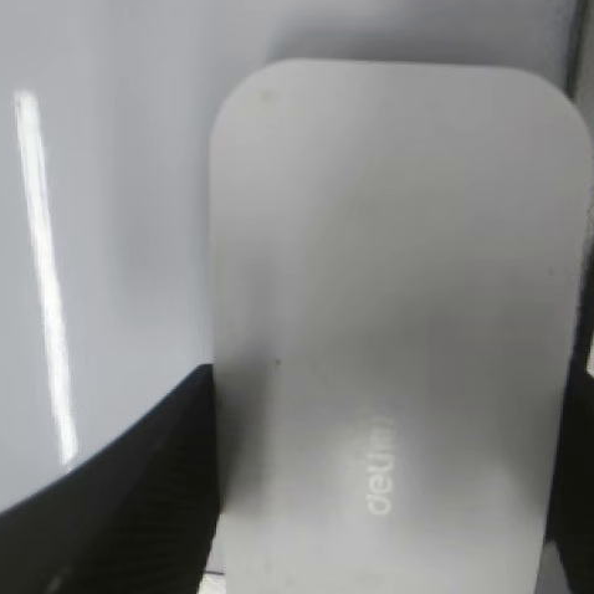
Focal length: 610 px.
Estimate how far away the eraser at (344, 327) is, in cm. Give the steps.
Actual span ≈ 6.1 cm
Opposite edges: (214, 327), (574, 327)
Span in pixels = 574 − 214 = 360 px
Depth = focal length × actual span ÷ span in pixels = 610 × 6.1 ÷ 360 = 10.3 cm
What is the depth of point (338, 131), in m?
0.096
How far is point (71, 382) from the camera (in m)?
0.156
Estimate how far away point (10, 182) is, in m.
0.141
